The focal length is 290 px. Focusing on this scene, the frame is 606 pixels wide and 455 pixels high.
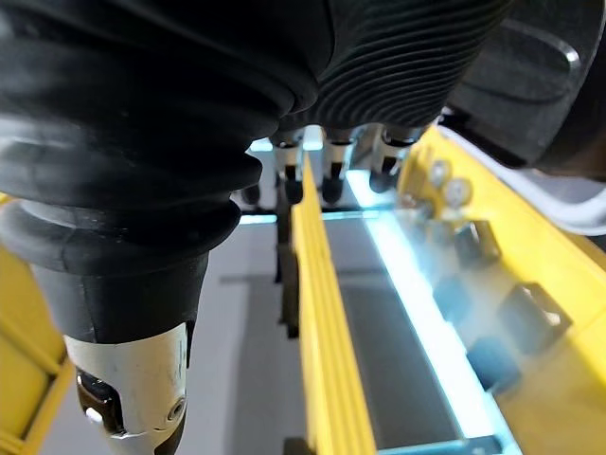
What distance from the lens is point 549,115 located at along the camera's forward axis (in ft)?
0.80

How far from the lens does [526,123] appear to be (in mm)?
264

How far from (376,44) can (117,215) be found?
6.4cm

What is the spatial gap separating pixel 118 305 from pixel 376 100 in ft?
0.28

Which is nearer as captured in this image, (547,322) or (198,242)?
(198,242)

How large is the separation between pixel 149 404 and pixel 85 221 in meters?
0.06

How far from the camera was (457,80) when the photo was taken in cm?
7.9

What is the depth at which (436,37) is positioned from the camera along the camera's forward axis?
6.3 cm

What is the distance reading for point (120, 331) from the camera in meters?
0.06

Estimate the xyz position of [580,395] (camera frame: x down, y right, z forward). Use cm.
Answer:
(27.1, 49.7, 49.0)

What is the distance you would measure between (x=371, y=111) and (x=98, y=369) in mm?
103

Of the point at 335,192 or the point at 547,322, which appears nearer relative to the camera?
the point at 335,192

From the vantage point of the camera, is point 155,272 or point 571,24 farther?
point 571,24

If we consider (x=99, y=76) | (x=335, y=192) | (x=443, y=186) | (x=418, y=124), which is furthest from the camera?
(x=443, y=186)

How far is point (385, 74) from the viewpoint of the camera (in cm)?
7.3

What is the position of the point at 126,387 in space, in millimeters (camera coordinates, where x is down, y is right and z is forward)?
(38, -43, 73)

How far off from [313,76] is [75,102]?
0.141 ft

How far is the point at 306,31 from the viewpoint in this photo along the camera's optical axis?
0.05 meters

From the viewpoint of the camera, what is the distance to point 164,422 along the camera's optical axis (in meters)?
0.09

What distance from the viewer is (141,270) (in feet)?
0.18

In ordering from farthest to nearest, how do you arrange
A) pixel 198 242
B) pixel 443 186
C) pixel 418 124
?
pixel 443 186 → pixel 418 124 → pixel 198 242

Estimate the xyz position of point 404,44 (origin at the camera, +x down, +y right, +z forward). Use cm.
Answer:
(-4.4, 2.4, 6.4)
